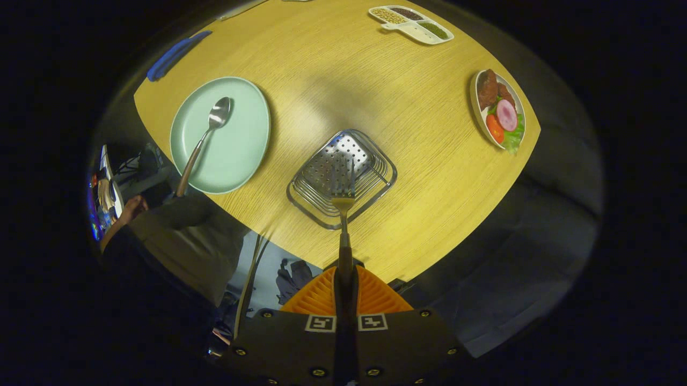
### Point to any holder. (Use absent if it's out of view.)
(375, 185)

### What's the straight distance from the spot at pixel (264, 166) over to the spot at pixel (496, 177) in mm? No need to be exact. Digits only.
468

### Tell me which of the spot at pixel (494, 223) and the spoon at (207, 134) is more distant from the lens. (Use absent if it's out of view.)
spot at pixel (494, 223)

### Is there a plate in this image? Answer yes or no.
Yes

### Say the depth of the spot at pixel (448, 283). (in mm) No need to be exact. Digits only.
444

### Locate the fork and estimate the distance from the camera (mm). (Use absent if it's out of view.)
(342, 200), 189 mm

